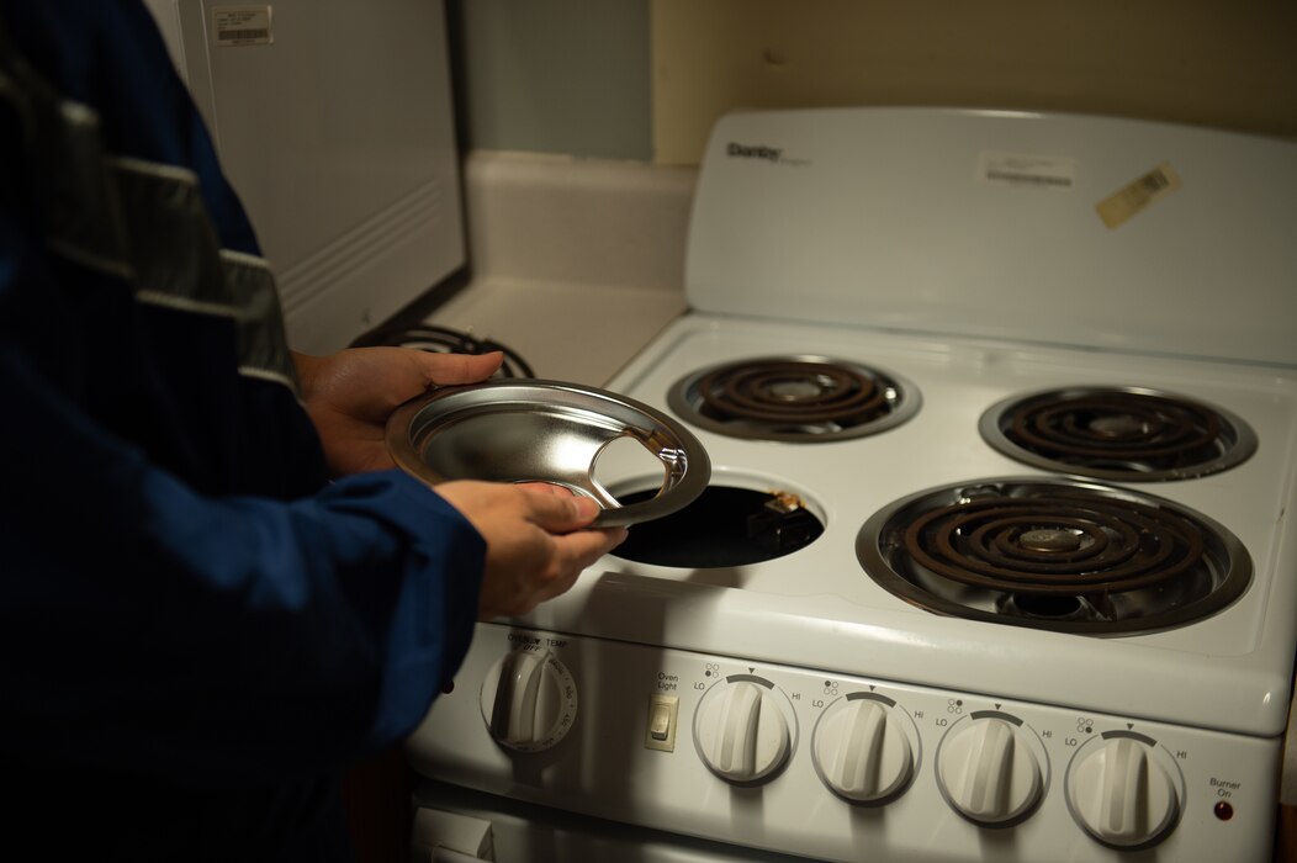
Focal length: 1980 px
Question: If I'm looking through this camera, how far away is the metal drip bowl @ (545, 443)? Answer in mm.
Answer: 1163

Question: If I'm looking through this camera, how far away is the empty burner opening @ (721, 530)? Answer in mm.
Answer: 1255

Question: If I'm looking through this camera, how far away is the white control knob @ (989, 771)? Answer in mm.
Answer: 1045

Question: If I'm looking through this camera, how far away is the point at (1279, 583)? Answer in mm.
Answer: 1116

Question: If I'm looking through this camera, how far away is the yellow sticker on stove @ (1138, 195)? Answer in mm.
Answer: 1426

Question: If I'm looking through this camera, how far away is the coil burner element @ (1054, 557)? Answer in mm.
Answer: 1150

